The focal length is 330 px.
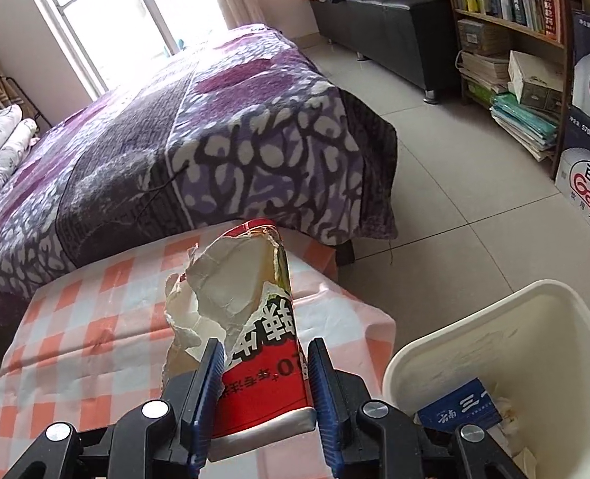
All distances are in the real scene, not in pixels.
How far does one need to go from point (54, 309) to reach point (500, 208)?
94.3cm

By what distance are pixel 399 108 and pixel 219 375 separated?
1.201 m

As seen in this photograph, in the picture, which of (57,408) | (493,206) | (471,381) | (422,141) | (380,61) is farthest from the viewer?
(380,61)

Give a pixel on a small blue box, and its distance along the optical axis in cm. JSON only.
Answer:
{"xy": [461, 407], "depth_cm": 35.8}

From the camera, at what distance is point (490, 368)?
35.3 centimetres

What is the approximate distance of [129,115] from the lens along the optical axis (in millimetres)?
730

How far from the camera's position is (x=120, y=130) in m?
0.654

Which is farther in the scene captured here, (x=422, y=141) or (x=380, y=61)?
(x=380, y=61)

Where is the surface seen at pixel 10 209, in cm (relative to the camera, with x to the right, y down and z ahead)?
(-84.0, -11.6, 69.5)

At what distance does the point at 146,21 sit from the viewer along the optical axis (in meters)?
1.865

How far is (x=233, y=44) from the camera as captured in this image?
1052 mm

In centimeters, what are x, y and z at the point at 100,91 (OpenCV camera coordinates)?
(-151.5, -123.9, 208.7)

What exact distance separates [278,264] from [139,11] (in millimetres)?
2658

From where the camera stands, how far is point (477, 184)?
0.734 meters

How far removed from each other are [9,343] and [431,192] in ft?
4.203

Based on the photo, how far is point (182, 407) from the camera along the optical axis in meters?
0.073

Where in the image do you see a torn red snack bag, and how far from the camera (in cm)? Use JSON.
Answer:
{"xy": [252, 347], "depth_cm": 9.9}

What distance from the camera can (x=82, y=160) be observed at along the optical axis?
59.4 cm

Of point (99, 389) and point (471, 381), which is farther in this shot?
point (471, 381)
